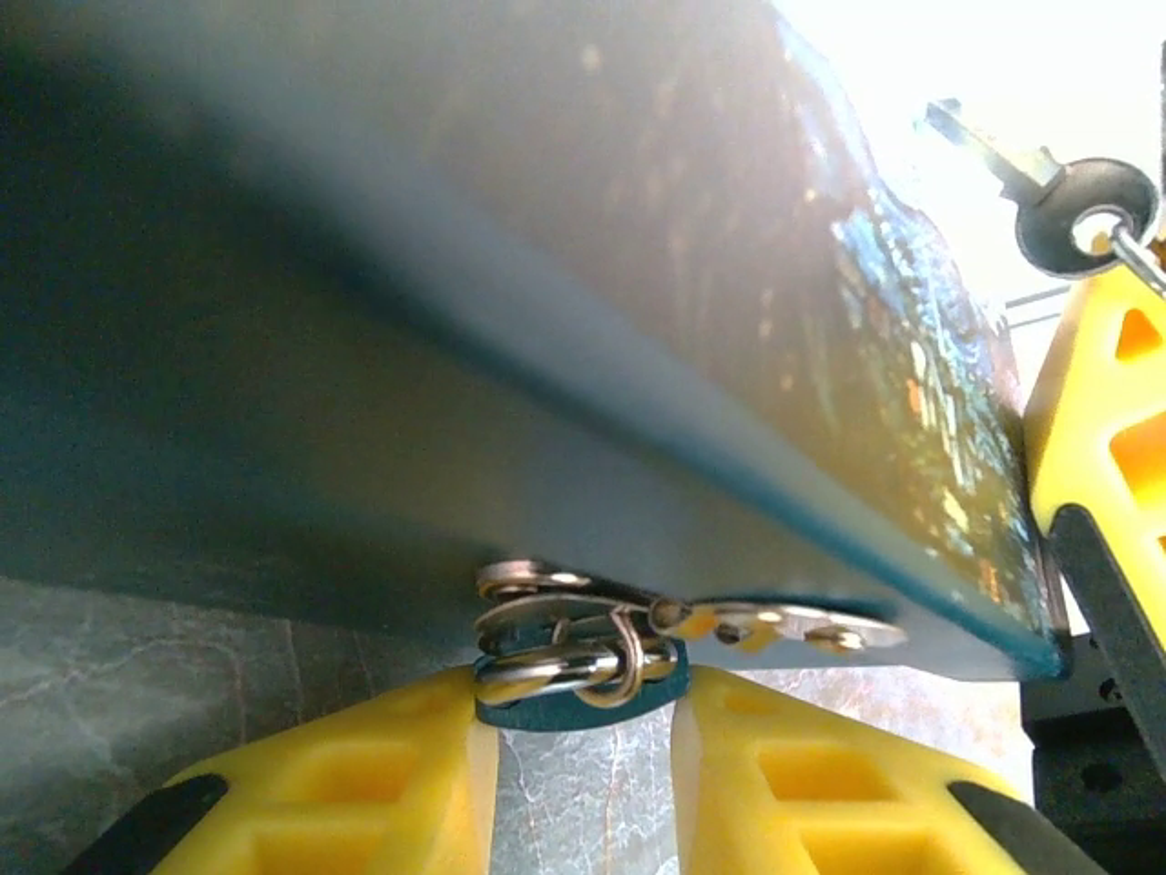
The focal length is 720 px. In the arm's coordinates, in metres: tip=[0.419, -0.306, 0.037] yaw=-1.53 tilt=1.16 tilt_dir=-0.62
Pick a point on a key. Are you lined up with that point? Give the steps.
Key: pixel (1083, 192)
Where the gripper would land if it went straight down: (583, 704)
Gap right in the image ≈ 0.011 m
Gap up in the image ≈ 0.057 m
Image right, in the arm's axes = (cos(yaw), sin(yaw)) = (cos(-1.53), sin(-1.53)) = (0.041, -0.999)
Image up, in the arm's axes = (-sin(yaw), cos(yaw)) = (0.999, 0.041)
Move = gap right * image right + gap up * image up = 0.011 * (0.041, -0.999) + 0.057 * (0.999, 0.041) = (0.057, -0.009) m
Target = tip + move = (0.419, -0.306) + (0.057, -0.009) = (0.476, -0.315) m
Length of the move = sqrt(0.057^2 + (-0.009)^2) = 0.058 m
Lined up (within 0.02 m)? 0.058 >= 0.02, so no
